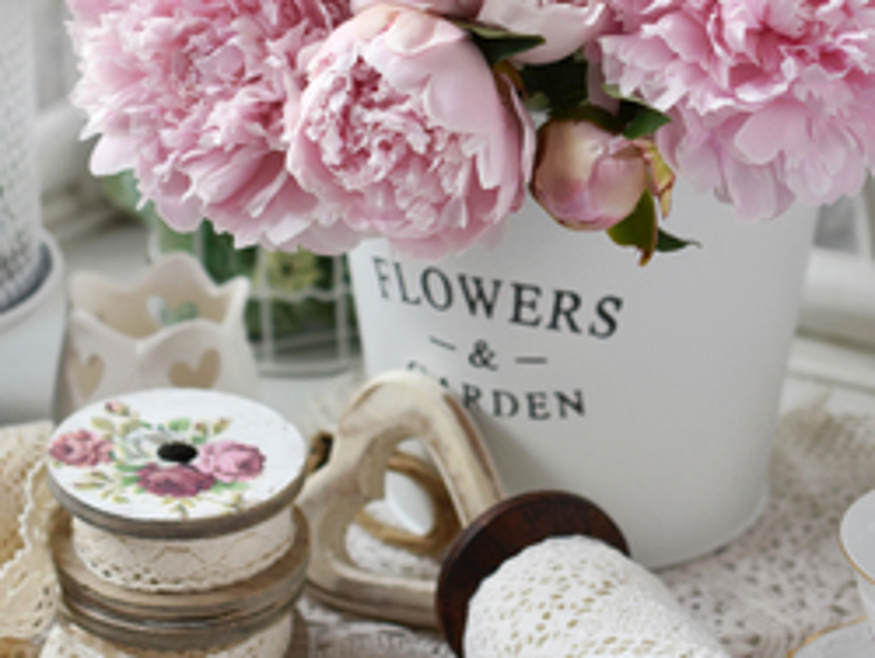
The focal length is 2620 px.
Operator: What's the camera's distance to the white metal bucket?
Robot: From where the picture was taken, the white metal bucket is about 89.8 centimeters away.
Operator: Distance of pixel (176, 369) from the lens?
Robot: The picture puts pixel (176, 369) at a depth of 101.1 centimeters.
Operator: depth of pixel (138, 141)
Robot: The depth of pixel (138, 141) is 82.1 centimeters.
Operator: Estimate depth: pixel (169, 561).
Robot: In camera coordinates, pixel (169, 561) has a depth of 83.3 centimeters.
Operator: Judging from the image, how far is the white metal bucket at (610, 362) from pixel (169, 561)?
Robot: A straight line from the white metal bucket at (610, 362) to pixel (169, 561) would be 16.7 centimeters long.
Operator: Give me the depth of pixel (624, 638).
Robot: From the lens, pixel (624, 638) is about 79.1 centimeters away.
